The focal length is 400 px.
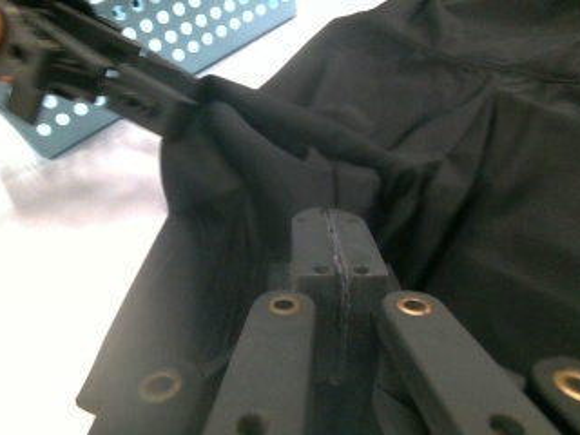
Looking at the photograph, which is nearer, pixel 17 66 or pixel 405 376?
pixel 405 376

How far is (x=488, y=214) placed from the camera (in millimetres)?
180

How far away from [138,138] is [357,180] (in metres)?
0.187

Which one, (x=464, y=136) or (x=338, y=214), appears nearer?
(x=338, y=214)

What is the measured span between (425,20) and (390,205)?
0.196m

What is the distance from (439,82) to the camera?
0.254 m

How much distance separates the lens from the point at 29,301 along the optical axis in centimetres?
21.5

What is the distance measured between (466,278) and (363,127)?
11.3 centimetres

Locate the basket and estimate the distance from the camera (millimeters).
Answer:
(178, 35), 314 millimeters

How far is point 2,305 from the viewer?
21.8 centimetres

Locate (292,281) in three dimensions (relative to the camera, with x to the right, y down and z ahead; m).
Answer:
(0.001, 0.014, 0.085)

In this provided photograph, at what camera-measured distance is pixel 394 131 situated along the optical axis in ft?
0.771

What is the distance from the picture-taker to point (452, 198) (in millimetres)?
170

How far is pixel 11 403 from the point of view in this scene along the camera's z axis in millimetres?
177

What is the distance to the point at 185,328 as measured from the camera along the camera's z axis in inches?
6.81

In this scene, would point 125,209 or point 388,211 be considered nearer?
point 388,211

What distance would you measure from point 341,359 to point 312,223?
4.2 centimetres

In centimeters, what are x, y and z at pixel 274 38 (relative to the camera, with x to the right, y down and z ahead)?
(-1.4, -16.2, 35.7)
